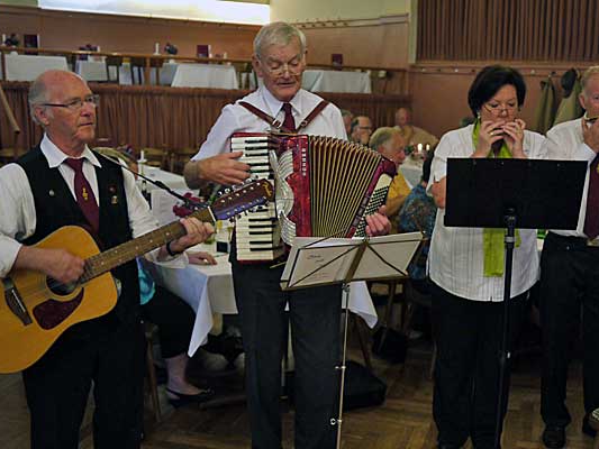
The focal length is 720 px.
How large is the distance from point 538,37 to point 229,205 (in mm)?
8904

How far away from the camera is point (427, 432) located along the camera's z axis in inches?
137

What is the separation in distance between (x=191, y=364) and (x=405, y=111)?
6211mm

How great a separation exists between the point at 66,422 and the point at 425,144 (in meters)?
7.65

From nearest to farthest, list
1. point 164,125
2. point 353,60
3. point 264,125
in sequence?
point 264,125 → point 164,125 → point 353,60

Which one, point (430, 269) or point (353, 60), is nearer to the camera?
point (430, 269)

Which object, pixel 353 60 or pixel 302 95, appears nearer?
pixel 302 95

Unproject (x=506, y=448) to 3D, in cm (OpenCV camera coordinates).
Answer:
(96, 105, 332)

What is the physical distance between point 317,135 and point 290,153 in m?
0.24

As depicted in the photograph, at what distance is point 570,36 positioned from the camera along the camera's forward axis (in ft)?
31.6

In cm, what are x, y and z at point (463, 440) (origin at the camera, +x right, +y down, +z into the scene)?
(71, 93, 307)

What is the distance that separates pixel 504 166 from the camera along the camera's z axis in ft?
8.15

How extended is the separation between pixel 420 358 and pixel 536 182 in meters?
2.22

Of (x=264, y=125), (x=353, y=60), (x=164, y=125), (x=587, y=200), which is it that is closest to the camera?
(x=264, y=125)

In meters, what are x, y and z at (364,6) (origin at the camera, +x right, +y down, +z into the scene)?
(1.17, -3.93, 12.90)

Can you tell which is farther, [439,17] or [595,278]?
[439,17]

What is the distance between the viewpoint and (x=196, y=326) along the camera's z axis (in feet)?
11.2

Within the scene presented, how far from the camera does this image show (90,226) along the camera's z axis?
2.32 meters

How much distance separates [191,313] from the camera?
151 inches

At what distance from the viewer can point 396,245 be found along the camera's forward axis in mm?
2282

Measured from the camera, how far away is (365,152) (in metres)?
2.35

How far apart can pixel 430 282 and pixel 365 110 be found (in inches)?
341

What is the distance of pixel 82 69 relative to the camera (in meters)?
10.8
